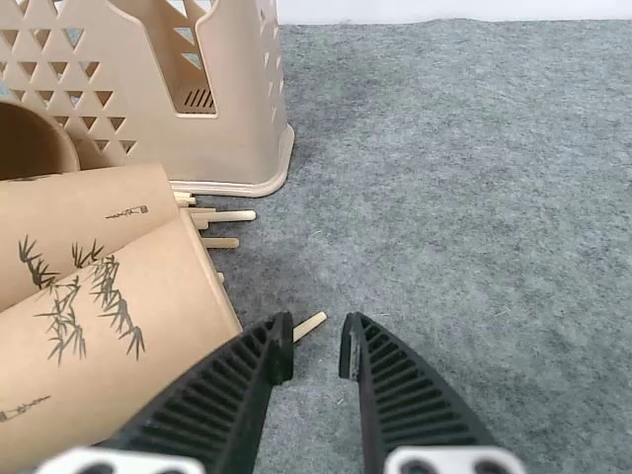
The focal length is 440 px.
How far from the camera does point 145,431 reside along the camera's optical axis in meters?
0.081

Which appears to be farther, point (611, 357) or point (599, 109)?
point (599, 109)

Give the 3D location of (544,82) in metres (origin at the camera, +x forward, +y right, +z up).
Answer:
(0.335, 0.163, 0.116)

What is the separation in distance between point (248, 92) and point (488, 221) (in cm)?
14.7

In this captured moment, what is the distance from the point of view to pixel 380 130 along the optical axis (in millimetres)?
307

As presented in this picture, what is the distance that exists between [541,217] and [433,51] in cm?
18.9

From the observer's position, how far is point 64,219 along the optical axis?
0.170 m

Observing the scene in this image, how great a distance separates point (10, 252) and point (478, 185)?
0.235 metres

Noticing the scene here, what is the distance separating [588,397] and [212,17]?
0.731ft

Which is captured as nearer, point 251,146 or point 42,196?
point 42,196

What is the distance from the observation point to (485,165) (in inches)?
11.00

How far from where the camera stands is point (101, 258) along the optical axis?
0.172 m

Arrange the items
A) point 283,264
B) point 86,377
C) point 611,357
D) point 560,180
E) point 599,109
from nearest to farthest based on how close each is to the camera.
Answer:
1. point 86,377
2. point 611,357
3. point 283,264
4. point 560,180
5. point 599,109

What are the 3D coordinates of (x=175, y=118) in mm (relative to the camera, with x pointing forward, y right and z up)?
(231, -78, 61)

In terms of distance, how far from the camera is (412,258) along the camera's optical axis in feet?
0.774

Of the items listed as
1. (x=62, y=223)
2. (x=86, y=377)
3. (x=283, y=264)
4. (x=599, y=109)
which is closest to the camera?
(x=86, y=377)

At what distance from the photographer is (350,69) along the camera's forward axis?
1.183 feet

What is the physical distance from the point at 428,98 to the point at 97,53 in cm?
22.0

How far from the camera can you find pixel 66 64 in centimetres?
21.5

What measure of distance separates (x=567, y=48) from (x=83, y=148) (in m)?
0.367

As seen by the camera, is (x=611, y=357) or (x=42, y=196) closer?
(x=42, y=196)

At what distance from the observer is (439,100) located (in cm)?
32.6

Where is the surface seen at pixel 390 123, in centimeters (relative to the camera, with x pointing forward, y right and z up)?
(31.1, 4.5, 7.9)
